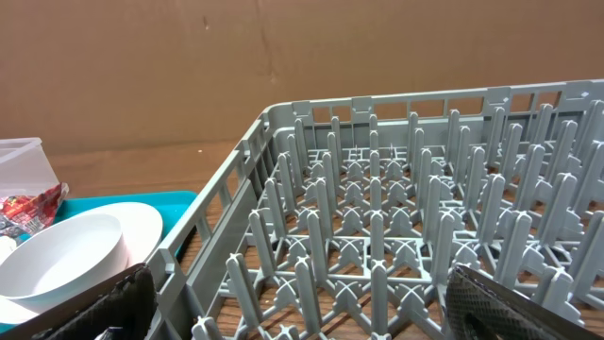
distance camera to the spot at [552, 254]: 274 millimetres
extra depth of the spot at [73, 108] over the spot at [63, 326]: 605 millimetres
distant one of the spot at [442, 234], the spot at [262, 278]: The spot at [262, 278]
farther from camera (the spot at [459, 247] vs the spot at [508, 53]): The spot at [508, 53]
